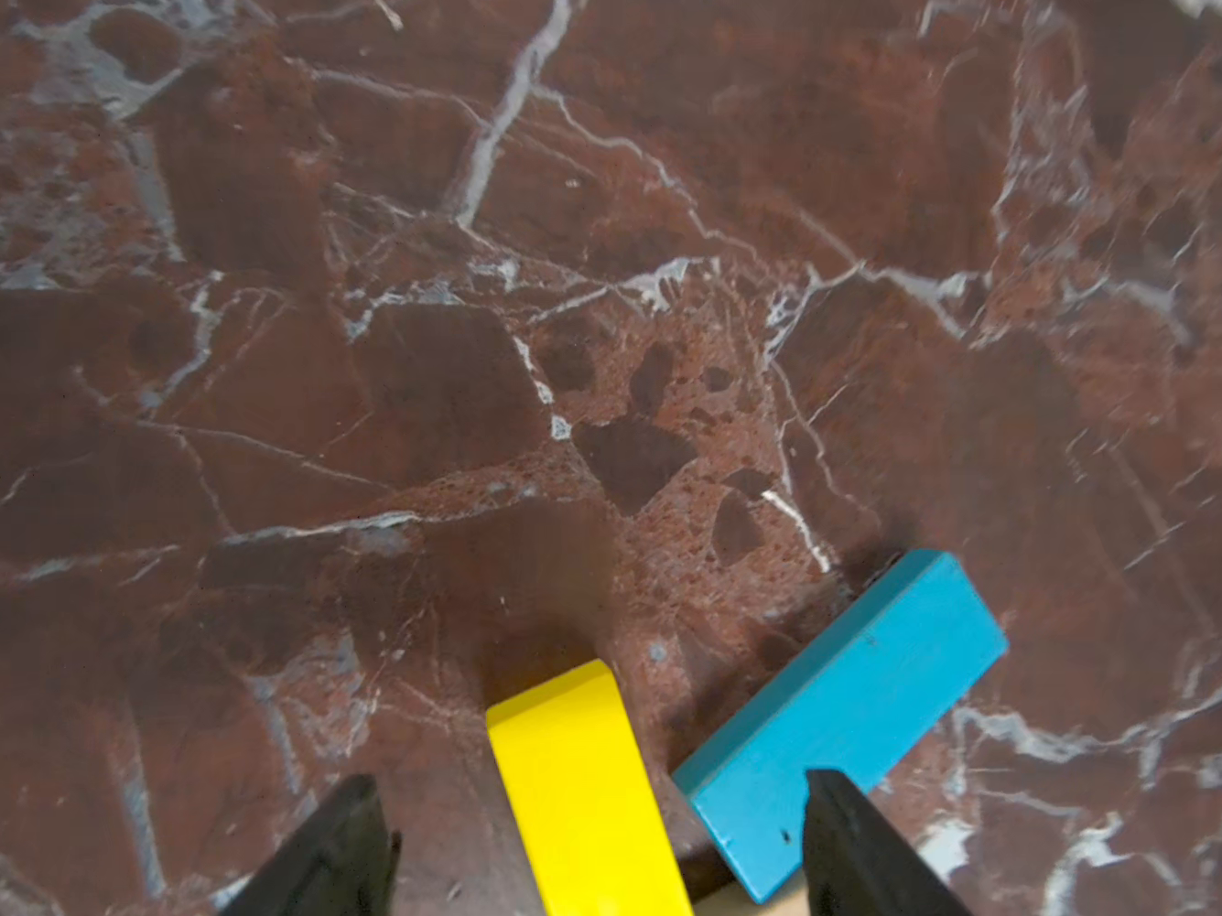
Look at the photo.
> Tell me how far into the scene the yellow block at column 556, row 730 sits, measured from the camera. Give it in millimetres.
Maybe 137 mm.
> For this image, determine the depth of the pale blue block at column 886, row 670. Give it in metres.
The pale blue block at column 886, row 670 sits about 0.154 m away.
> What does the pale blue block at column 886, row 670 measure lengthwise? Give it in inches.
Best guess, 3.5 in.
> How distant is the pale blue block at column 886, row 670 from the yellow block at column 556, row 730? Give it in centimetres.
About 8.4 cm, straight-line.
